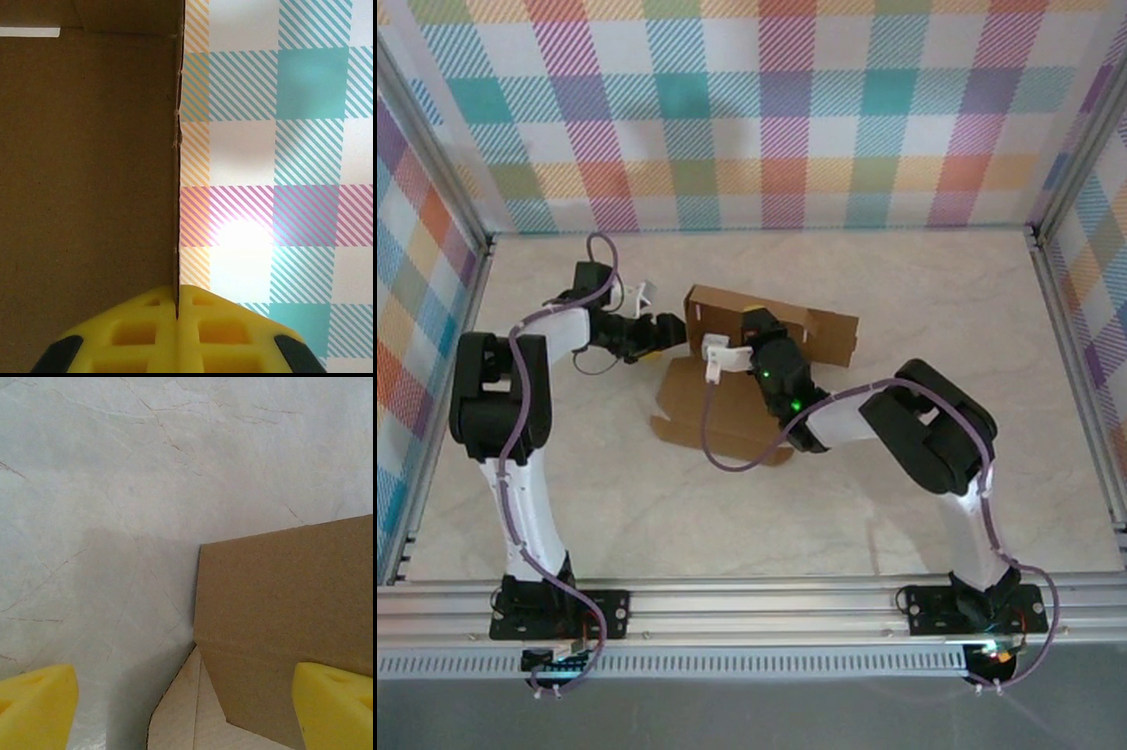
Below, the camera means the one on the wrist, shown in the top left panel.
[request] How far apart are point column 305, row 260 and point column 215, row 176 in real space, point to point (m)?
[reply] ~0.18 m.
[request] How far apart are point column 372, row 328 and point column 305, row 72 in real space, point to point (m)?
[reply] ~0.38 m.
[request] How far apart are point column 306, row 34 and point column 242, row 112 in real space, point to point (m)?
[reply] ~0.12 m.
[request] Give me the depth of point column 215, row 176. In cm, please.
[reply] ~42 cm.
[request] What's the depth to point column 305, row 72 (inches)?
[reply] ~16 in.
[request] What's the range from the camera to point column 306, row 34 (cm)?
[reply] ~39 cm.
